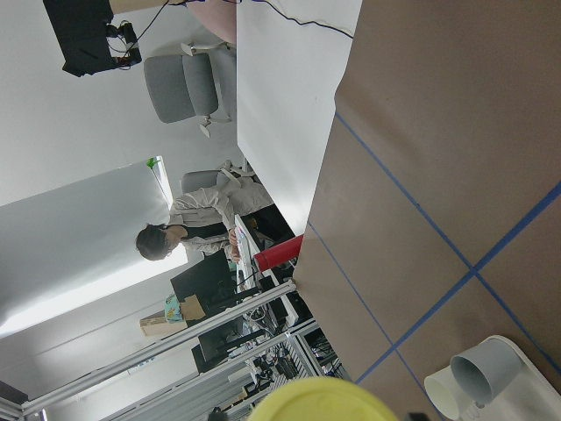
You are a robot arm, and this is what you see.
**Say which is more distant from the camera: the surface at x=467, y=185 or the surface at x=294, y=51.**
surface at x=294, y=51

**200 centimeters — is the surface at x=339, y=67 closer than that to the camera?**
yes

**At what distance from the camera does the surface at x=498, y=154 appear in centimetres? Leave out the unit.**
52.5

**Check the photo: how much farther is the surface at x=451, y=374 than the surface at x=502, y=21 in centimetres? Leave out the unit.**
20.4

